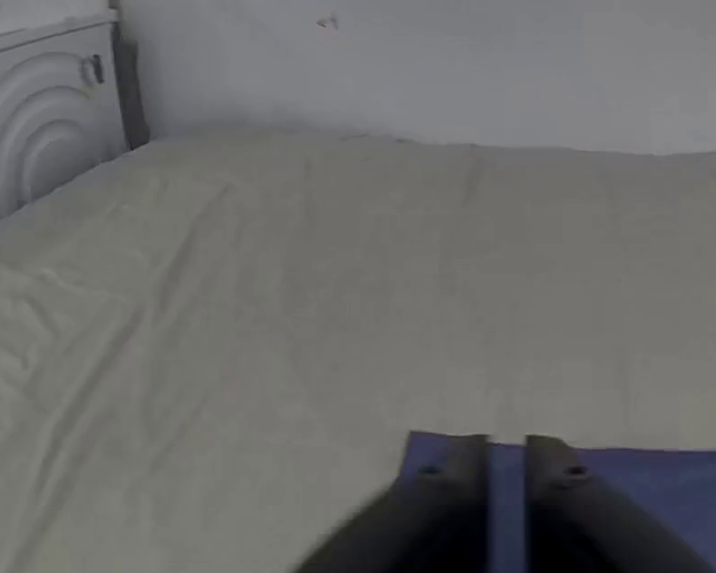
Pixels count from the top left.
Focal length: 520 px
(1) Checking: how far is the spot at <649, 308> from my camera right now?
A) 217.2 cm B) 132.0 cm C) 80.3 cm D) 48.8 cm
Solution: D
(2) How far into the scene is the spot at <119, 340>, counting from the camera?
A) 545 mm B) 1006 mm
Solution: A
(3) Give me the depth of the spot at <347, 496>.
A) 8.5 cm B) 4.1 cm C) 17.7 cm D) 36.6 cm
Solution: D
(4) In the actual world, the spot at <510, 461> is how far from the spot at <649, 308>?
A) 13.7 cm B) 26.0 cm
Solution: B
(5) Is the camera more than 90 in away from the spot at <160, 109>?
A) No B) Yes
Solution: A
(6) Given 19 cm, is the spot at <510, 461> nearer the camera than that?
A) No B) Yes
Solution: A
